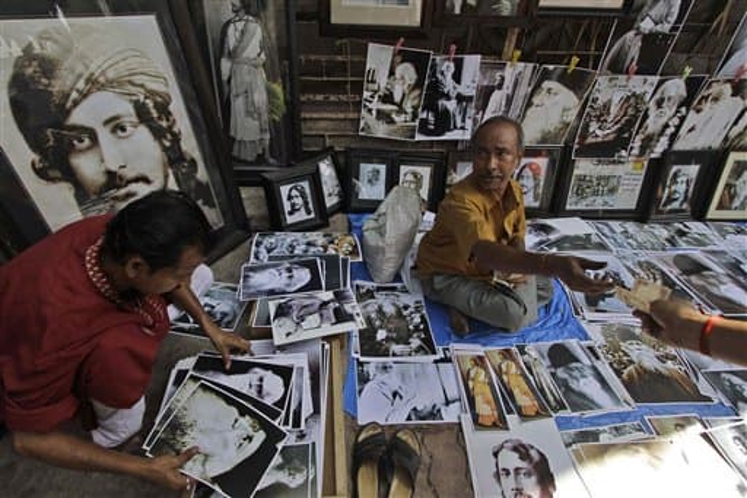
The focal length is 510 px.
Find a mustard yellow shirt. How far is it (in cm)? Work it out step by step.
Location: (470, 228)
Edges: (417, 269), (520, 190)
Span in pixels = sqrt((520 - 417)**2 + (269 - 190)**2) = 130 px
Real span ~ 43.6 cm
Distance from the camera = focal length * real span / span in pixels = 510 * 43.6 / 130 = 171.0 cm
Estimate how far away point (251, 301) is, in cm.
187.1
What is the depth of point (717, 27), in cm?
202.1
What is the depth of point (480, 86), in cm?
209.7
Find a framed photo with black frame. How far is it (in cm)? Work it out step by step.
Location: (603, 189)
Edges: (558, 196), (649, 181)
Span in pixels = sqrt((649 - 558)**2 + (196 - 181)**2) = 92 px
Real span ~ 44.1 cm
Distance from the camera = focal length * real span / span in pixels = 510 * 44.1 / 92 = 244.5 cm
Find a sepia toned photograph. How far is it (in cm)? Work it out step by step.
Location: (393, 91)
Edges: (385, 138), (400, 48)
Span in pixels = sqrt((400 - 385)**2 + (138 - 48)**2) = 91 px
Real span ~ 37.6 cm
Distance from the camera = focal length * real span / span in pixels = 510 * 37.6 / 91 = 210.7 cm
